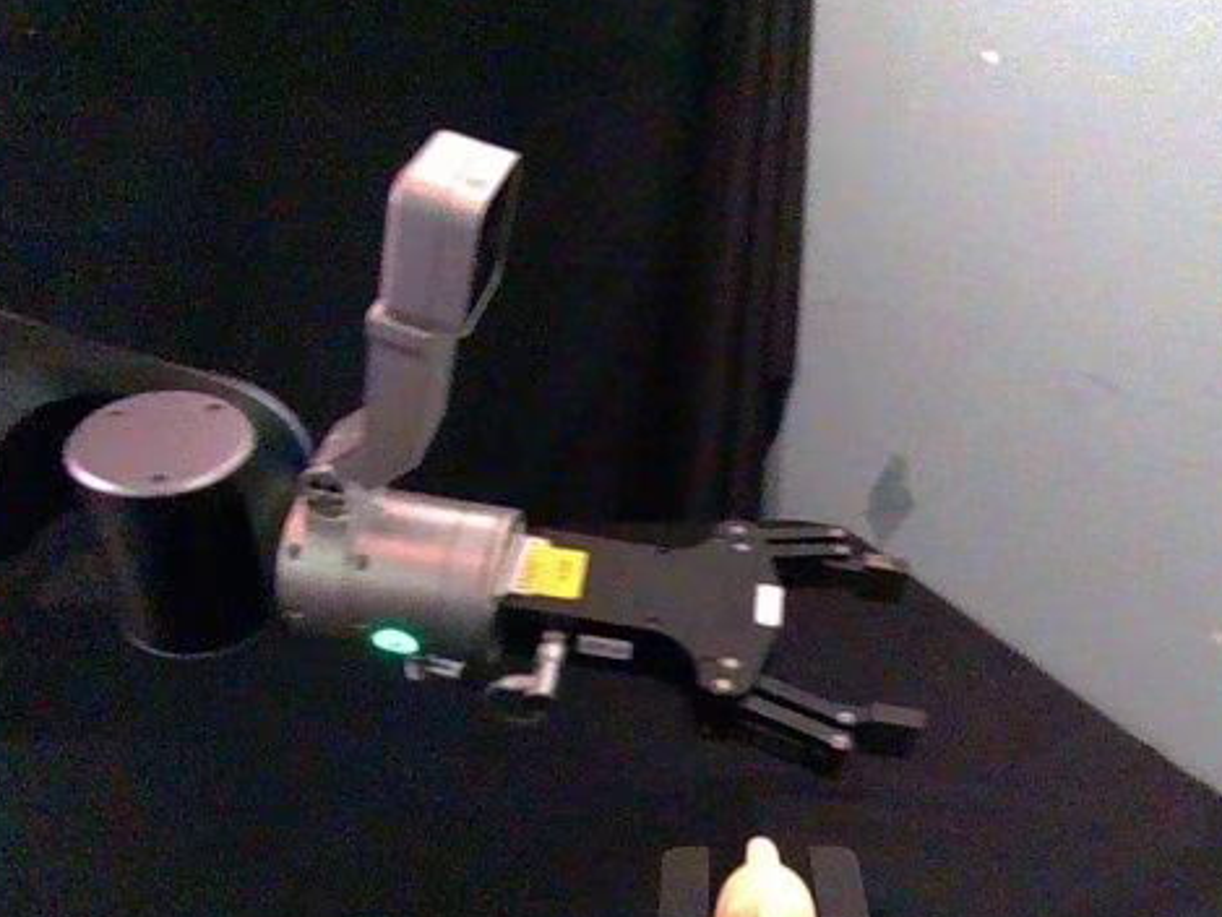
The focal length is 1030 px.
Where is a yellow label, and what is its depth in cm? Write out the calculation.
Position in the image: (551, 569)
Edges: (522, 564), (586, 577)
Apparent size = √((586 − 522)² + (577 − 564)²) = 65 px
Actual size ≈ 2.3 cm
Depth = focal length × actual size / apparent size = 1030 × 2.3 / 65 = 36.4 cm
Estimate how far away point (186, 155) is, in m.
0.76
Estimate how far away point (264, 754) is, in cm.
49.8
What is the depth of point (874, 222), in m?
0.83
